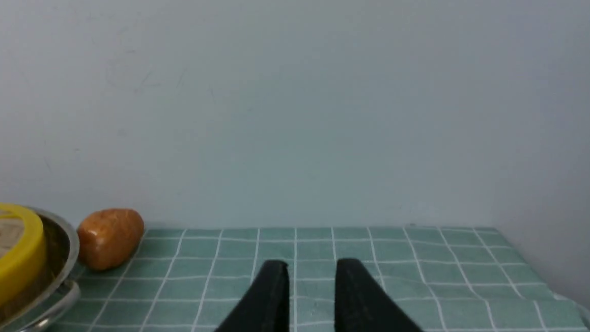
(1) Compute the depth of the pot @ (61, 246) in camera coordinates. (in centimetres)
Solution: The camera is 44.7 centimetres from the pot @ (61, 246).
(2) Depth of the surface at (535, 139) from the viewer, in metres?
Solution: 0.554 metres from the camera.
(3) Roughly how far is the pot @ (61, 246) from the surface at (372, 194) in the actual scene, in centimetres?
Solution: roughly 35.5 centimetres
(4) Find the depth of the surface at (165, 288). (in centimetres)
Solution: About 48.3 centimetres.
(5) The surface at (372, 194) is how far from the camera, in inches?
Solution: About 23.1 inches.
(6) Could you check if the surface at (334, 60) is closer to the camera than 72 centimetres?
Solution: yes
